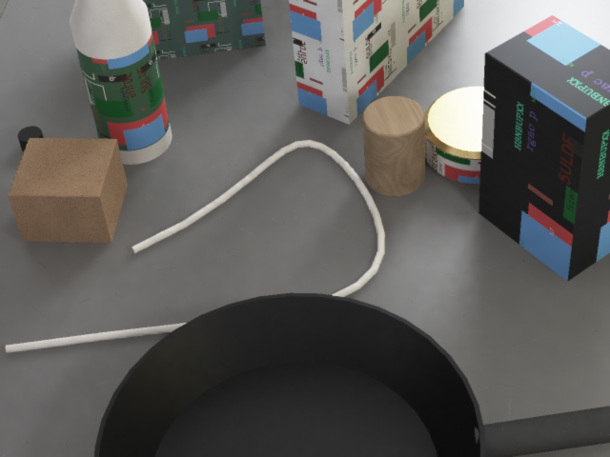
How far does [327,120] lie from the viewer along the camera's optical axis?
105.1 centimetres

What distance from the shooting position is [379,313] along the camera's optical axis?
0.84 m

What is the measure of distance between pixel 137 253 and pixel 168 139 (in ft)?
0.40

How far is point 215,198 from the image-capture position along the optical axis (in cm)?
99.5

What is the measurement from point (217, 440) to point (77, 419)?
10.0cm

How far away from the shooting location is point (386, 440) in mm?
819

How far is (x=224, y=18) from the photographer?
3.610 ft

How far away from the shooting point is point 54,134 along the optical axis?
106.2cm

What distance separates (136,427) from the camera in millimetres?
816

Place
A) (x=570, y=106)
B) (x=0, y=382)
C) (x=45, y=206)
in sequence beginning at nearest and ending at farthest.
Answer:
(x=570, y=106)
(x=0, y=382)
(x=45, y=206)

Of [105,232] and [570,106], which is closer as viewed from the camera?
[570,106]

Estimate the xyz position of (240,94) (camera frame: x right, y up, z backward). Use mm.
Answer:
(-55, 115, -1082)

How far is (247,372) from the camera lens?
86.6cm

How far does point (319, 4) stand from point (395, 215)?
0.566 feet

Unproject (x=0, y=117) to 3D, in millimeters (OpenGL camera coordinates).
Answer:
(-261, 95, -1083)

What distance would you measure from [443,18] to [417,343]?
39.4 centimetres

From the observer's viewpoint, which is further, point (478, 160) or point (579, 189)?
point (478, 160)
